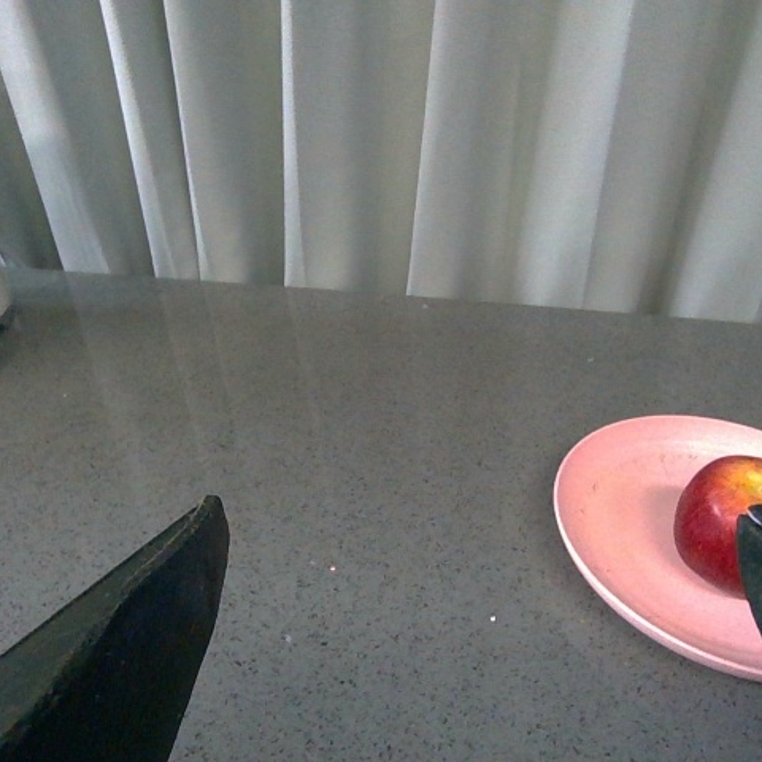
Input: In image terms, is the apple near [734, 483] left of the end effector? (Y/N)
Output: N
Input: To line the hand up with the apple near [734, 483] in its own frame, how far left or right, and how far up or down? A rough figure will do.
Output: right by 18 centimeters, then down by 16 centimeters
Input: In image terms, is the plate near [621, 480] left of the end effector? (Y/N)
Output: N
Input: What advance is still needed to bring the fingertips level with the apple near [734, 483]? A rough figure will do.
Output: 21 centimeters
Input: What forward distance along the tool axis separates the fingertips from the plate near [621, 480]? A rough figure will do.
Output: 30 centimeters
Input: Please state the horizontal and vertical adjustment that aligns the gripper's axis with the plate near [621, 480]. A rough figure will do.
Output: right by 14 centimeters, then down by 22 centimeters
